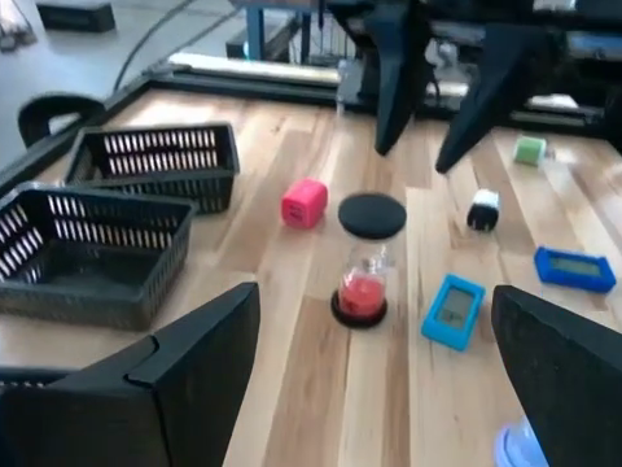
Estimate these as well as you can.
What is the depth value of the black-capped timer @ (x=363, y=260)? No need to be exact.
30 cm
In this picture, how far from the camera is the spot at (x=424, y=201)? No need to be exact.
47 cm
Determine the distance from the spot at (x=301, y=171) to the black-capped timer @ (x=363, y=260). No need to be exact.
24 cm
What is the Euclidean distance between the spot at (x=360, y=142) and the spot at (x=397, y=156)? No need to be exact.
6 cm
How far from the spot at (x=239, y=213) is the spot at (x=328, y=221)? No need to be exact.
9 cm
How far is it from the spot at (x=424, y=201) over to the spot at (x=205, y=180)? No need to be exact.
24 cm
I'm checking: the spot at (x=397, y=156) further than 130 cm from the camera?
No
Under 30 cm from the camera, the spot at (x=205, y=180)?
No
